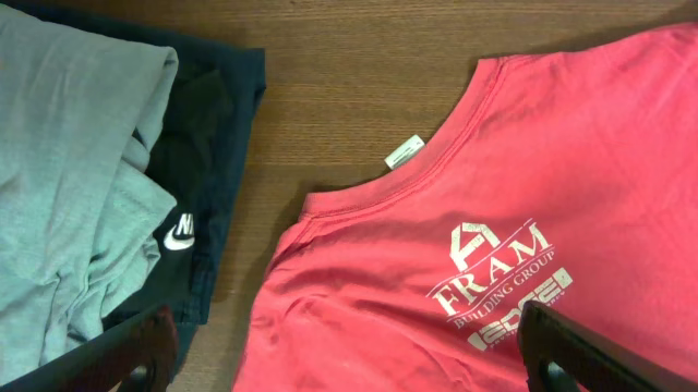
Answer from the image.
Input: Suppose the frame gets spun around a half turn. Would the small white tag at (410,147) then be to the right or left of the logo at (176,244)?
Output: left
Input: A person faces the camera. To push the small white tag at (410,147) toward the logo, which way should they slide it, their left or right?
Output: right
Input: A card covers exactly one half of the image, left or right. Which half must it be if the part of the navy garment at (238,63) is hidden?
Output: left
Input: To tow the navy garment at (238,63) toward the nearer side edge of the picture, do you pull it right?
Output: no
